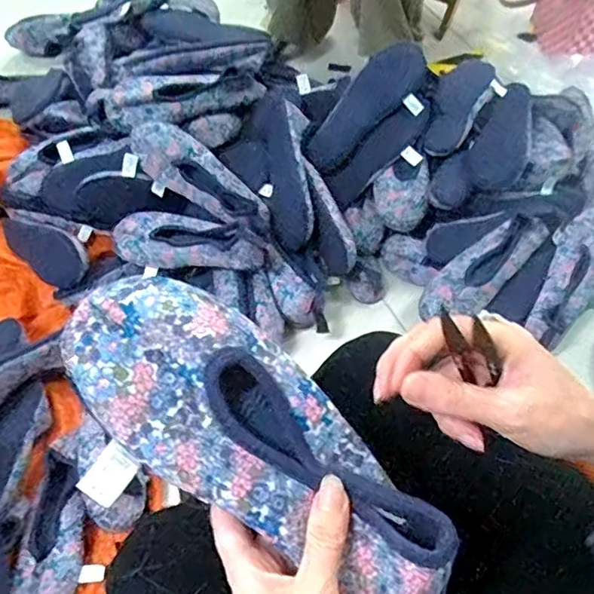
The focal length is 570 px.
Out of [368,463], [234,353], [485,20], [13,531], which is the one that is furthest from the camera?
[485,20]

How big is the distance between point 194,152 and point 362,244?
343 mm

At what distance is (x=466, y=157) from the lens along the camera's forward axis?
101.7cm

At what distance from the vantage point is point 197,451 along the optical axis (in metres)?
0.304

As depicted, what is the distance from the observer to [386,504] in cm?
31.0

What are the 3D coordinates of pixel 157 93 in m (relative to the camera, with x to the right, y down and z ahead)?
(-0.236, -0.344, 0.959)

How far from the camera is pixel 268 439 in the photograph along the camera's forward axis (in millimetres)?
315

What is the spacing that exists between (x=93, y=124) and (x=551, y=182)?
2.732 ft

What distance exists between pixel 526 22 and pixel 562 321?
1.022m

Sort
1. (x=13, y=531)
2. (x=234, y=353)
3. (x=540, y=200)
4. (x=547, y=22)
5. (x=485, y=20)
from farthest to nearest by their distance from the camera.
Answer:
(x=485, y=20)
(x=547, y=22)
(x=540, y=200)
(x=13, y=531)
(x=234, y=353)

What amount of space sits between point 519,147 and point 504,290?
0.933 feet

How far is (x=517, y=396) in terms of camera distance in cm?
29.9

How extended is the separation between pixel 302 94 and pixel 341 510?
0.916 meters

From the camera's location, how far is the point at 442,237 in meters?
0.997

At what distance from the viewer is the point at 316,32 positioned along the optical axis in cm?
142.4

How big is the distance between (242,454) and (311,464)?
3.9 cm

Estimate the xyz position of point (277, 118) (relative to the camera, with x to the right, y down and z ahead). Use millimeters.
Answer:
(-34, -315, 1005)

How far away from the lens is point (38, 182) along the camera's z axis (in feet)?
3.385

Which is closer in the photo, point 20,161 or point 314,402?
point 314,402

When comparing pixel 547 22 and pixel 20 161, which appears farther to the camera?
pixel 547 22

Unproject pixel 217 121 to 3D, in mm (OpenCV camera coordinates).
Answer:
(-143, -316, 1023)

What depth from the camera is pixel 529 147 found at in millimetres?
1023

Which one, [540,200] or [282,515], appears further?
[540,200]
